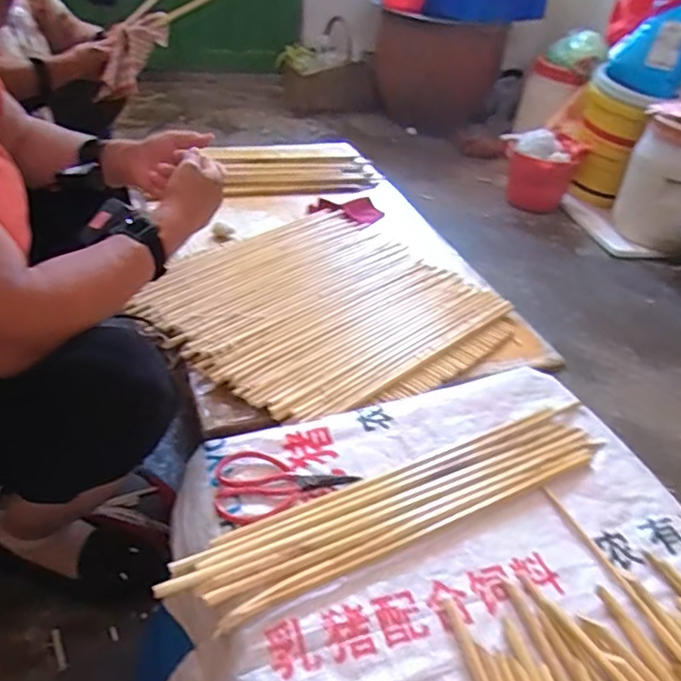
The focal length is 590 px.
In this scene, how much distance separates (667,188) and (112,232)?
1409 millimetres

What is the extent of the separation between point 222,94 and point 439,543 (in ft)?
7.39

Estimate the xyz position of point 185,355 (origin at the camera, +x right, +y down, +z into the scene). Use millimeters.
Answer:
(-205, 19, 783)

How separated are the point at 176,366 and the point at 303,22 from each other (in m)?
2.12

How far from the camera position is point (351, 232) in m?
1.10

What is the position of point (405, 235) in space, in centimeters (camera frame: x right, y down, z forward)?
(11.9, -19.2, 108.9)

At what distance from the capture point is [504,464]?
0.63 meters

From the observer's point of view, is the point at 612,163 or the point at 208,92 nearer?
the point at 612,163

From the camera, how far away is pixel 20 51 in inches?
48.90

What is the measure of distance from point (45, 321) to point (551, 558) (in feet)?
1.68

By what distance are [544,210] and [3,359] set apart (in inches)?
62.65

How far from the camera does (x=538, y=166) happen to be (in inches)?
66.41

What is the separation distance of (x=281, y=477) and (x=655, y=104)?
55.51 inches

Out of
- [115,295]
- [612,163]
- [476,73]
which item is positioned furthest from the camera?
[476,73]

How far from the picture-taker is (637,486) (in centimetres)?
62.4

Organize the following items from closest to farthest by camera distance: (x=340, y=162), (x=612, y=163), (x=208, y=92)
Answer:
(x=340, y=162) < (x=612, y=163) < (x=208, y=92)

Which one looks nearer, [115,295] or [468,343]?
[115,295]

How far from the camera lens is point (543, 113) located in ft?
6.06

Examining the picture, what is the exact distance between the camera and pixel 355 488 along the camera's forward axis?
588 millimetres

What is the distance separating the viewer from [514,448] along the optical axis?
2.114 feet

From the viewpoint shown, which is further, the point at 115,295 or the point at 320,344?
the point at 320,344

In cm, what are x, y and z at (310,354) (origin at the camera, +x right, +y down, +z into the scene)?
(-4.1, 1.9, 80.6)

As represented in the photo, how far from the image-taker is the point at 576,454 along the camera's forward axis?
2.124ft
